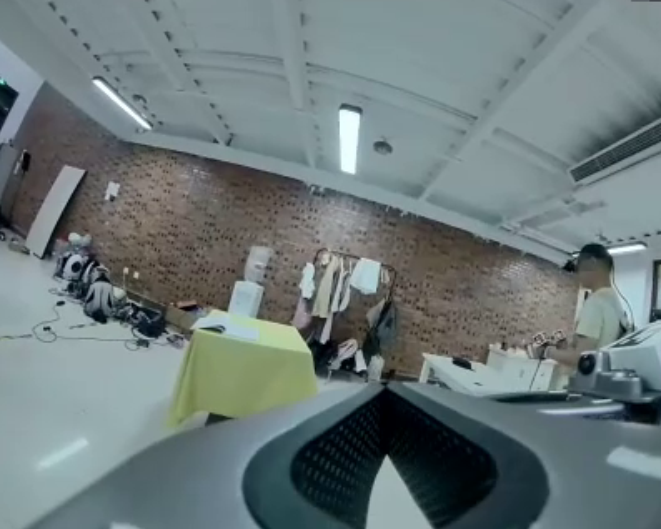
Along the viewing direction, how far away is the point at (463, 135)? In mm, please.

2164

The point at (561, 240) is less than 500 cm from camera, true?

yes

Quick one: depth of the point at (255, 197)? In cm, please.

367.1

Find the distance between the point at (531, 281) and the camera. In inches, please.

133.2

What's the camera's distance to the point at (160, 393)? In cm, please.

166.6

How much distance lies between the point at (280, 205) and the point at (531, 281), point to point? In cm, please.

422.0

